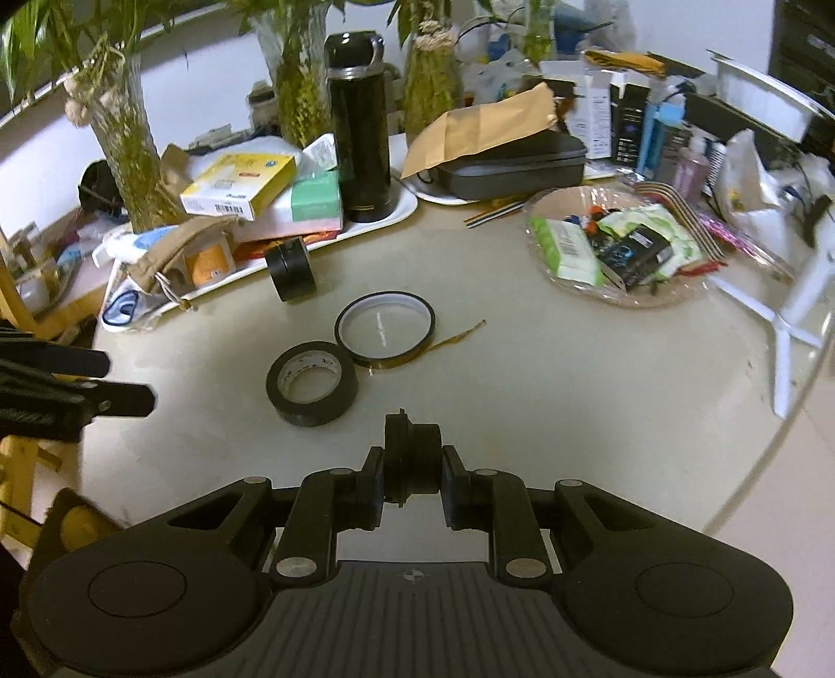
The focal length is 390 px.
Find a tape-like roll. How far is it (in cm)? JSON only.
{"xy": [314, 354], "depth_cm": 31.8}
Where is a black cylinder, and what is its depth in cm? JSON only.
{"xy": [355, 55], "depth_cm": 30.7}
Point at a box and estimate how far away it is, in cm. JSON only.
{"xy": [241, 184], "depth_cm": 37.5}
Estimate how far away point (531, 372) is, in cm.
31.5
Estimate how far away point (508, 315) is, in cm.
35.8
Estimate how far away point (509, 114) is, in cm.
40.0
